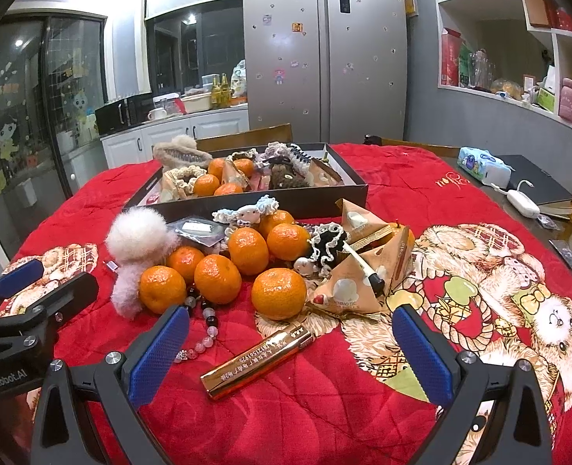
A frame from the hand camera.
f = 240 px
**Question:** what's the real distance the point at <190, 123> to the point at <392, 194>
I need it in centimetres. Just the number.
**Answer:** 164

**Question:** From the camera's point of view, is the point at <190, 123> more than 100 cm away?
**Answer:** yes

**Question:** State how much farther from the camera the point at <304, 182> is than the point at <269, 341>. I need it in centimetres. Just the number.
**Answer:** 14

**Question:** The point at <146, 296> vs the point at <392, 194>: is the first one farther from the camera?
**Answer:** no

**Question:** which one is more distant the point at <428, 68> or the point at <315, 338>
**Answer:** point at <428, 68>

**Question:** how far away is the point at <315, 338> from the point at <146, 296>
I need it in centimetres. Just the number.
**Answer:** 13

**Question:** What is the direct line distance between the point at <304, 182> and the point at <428, 68> in centimetres? Just the number.
**Answer:** 122

